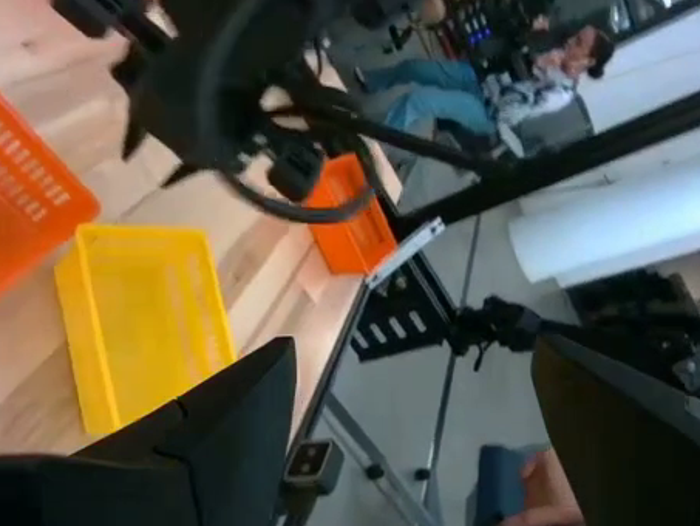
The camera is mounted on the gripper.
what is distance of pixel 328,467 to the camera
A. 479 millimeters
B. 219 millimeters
A
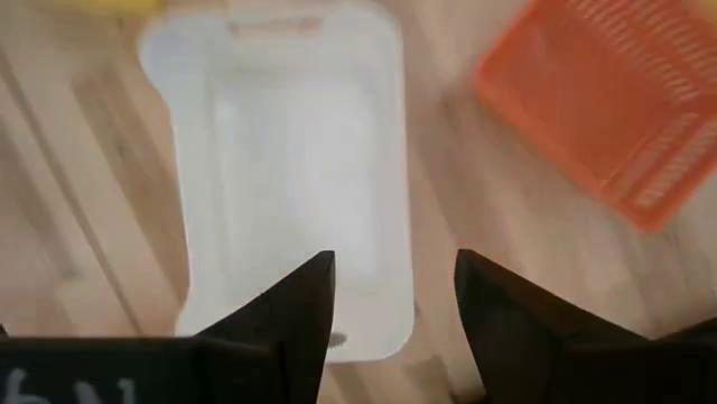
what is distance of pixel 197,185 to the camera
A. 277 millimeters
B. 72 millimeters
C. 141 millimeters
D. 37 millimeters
A
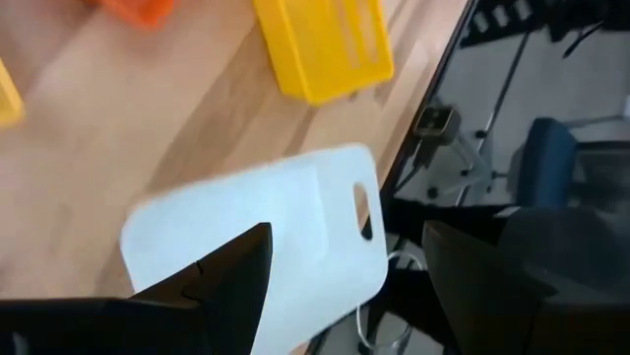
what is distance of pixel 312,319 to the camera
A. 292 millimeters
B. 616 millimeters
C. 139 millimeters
A
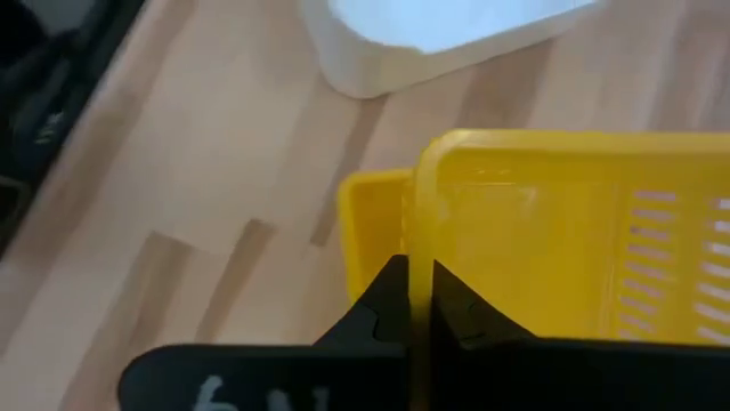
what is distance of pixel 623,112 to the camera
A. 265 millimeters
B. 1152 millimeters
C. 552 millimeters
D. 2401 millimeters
A
